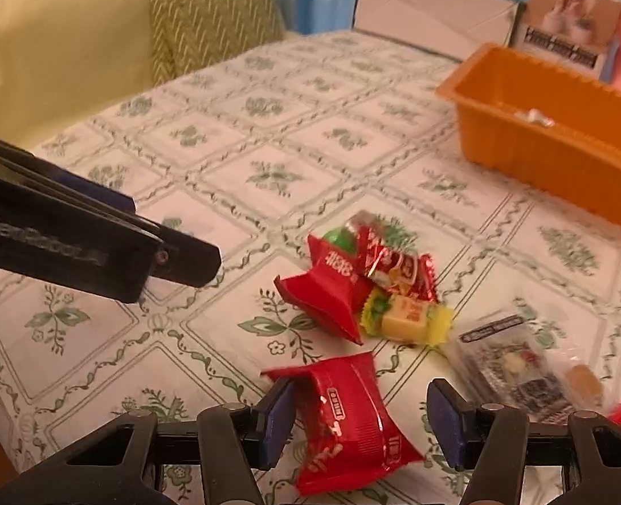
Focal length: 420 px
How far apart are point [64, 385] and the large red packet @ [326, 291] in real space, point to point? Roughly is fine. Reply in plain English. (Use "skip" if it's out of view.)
They're about 14cm apart.

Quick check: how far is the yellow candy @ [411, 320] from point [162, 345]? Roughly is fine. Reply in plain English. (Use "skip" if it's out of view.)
They're about 12cm apart.

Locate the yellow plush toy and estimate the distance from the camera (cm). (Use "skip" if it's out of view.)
skip

